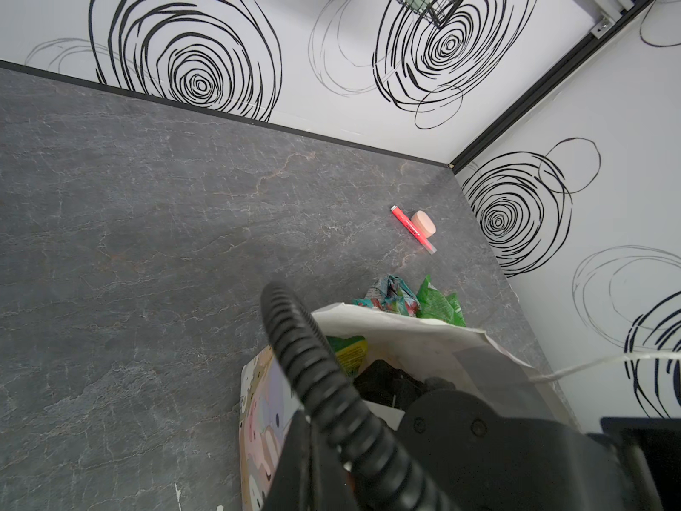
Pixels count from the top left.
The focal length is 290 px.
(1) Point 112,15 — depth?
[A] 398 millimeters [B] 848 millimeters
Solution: A
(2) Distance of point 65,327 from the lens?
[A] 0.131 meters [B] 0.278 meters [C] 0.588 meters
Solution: B
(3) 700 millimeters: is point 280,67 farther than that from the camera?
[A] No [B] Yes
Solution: A
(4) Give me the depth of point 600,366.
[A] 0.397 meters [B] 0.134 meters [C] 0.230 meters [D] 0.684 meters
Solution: D
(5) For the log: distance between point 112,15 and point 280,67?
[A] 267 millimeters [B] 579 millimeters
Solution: A
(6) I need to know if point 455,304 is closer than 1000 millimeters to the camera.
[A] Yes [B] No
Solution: A
